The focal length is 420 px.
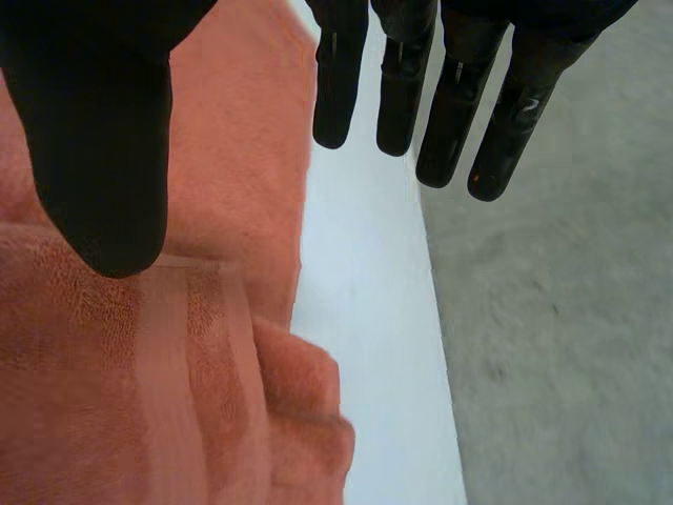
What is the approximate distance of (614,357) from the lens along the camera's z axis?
51.9 cm

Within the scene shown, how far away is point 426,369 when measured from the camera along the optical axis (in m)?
0.59

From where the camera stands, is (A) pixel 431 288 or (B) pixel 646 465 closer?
(B) pixel 646 465

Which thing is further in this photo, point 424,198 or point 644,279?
point 424,198

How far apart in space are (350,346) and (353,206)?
0.19m

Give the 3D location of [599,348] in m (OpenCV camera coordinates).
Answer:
(0.345, 0.129, 0.531)

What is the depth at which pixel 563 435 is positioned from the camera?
535 millimetres

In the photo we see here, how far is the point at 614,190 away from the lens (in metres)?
0.56

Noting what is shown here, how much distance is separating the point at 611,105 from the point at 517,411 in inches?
17.77

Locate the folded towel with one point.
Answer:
(106, 400)

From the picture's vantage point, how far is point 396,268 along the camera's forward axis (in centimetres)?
60.1

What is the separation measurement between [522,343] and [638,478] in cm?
19.3

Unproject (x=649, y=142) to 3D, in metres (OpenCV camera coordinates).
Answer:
(0.421, -0.142, 0.545)

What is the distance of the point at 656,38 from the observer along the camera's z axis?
565 mm

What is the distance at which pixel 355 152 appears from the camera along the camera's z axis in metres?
0.60

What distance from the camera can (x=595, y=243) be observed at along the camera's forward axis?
55.8 cm

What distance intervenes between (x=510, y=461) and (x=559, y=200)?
14.70 inches
